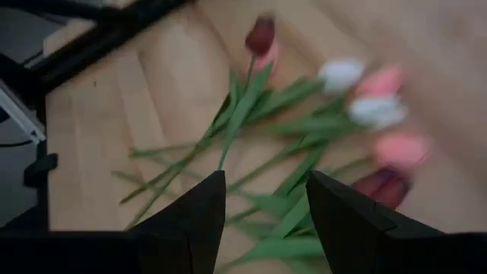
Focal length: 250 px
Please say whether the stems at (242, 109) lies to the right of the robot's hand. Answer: Nope.
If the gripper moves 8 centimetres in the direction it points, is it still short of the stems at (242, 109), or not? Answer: Yep.
